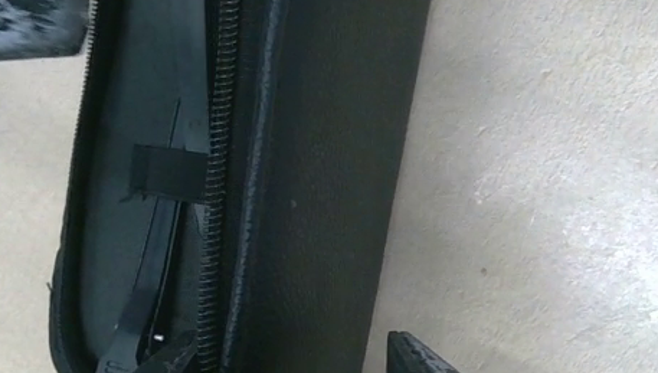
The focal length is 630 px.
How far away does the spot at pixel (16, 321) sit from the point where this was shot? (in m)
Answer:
About 0.236 m.
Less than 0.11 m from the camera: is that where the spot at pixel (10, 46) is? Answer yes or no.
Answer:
yes
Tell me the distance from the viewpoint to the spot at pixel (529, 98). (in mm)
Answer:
Depth: 191 mm.
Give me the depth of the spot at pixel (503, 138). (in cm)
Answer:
The camera is 19.2 cm from the spot at pixel (503, 138).
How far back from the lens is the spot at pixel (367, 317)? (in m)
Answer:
It's roughly 0.194 m from the lens.
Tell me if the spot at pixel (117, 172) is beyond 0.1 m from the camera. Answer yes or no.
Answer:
yes
